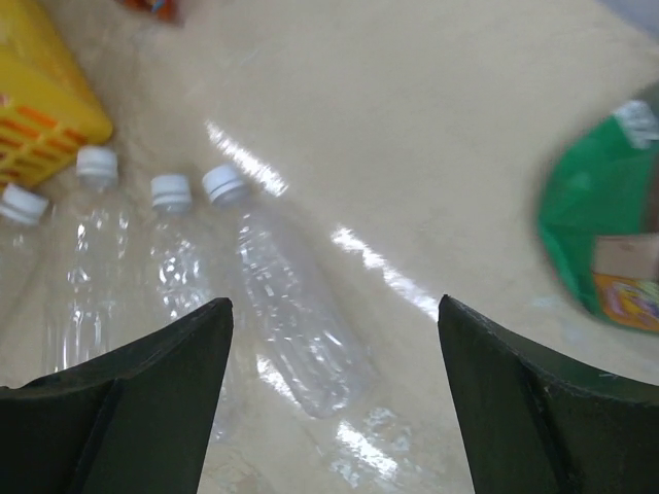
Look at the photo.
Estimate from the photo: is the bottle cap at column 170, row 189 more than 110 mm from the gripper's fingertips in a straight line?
Yep
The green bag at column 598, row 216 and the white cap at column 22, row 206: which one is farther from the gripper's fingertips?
The white cap
